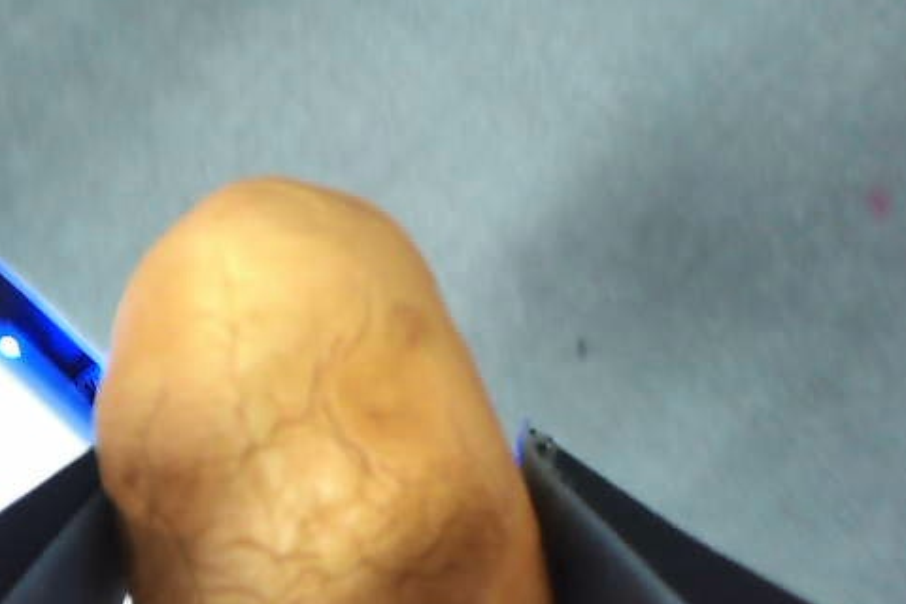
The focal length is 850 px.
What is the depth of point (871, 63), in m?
0.34
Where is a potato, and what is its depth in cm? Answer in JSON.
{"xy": [321, 523], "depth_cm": 8.9}
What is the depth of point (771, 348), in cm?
34.1
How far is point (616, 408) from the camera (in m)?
0.34
